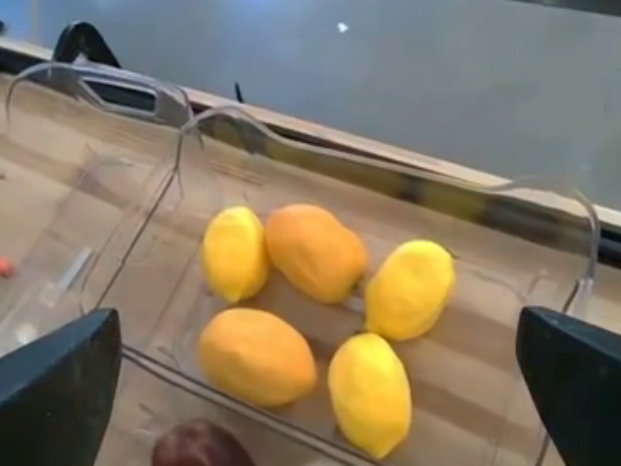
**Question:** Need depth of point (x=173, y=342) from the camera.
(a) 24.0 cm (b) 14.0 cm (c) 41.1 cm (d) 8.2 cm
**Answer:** c

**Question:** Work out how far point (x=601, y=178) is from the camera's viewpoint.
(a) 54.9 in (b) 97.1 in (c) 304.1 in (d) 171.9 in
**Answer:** a

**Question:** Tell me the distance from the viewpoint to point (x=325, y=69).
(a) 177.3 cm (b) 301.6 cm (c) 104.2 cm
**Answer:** a

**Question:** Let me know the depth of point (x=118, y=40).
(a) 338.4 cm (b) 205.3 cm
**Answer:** b

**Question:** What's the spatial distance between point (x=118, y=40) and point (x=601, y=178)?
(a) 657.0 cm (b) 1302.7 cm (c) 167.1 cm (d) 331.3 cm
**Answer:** c

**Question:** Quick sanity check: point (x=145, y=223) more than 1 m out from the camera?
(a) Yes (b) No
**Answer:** b

